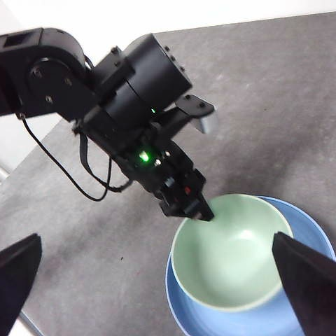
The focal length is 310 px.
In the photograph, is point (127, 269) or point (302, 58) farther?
point (302, 58)

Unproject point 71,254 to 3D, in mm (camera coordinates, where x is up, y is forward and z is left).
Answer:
(-148, 541, 166)

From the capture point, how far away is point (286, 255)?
0.111 meters

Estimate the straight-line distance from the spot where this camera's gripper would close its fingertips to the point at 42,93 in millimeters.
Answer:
190

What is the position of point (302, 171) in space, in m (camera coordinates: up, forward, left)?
(-0.005, 0.452, -0.188)

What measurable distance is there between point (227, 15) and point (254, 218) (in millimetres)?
611

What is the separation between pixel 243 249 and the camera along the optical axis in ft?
1.294

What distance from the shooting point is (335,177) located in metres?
0.426

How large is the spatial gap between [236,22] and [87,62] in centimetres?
63.4

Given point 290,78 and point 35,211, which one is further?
point 35,211

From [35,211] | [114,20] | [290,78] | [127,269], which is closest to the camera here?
[127,269]

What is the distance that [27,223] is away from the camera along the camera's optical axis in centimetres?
65.1

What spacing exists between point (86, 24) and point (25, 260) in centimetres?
118.5

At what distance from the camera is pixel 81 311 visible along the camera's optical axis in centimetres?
46.2

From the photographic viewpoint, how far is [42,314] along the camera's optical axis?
0.488 metres

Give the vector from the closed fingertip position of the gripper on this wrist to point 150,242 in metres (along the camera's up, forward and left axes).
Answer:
(-0.085, 0.364, 0.024)

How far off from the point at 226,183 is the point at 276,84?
9.00 inches

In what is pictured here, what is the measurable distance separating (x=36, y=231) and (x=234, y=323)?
42.8 cm

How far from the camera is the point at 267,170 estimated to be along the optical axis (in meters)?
0.479

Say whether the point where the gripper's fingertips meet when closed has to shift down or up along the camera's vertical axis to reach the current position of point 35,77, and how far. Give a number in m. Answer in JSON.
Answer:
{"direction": "up", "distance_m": 0.101}

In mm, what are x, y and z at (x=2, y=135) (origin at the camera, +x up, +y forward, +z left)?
(147, 1400, 744)

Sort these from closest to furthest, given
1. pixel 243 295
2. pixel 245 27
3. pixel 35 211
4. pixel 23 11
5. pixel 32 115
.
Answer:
pixel 32 115
pixel 243 295
pixel 35 211
pixel 245 27
pixel 23 11

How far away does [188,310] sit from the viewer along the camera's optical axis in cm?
38.5

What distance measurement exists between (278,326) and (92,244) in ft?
1.027

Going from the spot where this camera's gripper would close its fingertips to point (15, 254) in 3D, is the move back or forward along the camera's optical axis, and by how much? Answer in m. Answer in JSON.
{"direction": "back", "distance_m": 0.022}

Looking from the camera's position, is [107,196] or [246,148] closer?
[246,148]

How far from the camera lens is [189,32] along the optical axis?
883 millimetres
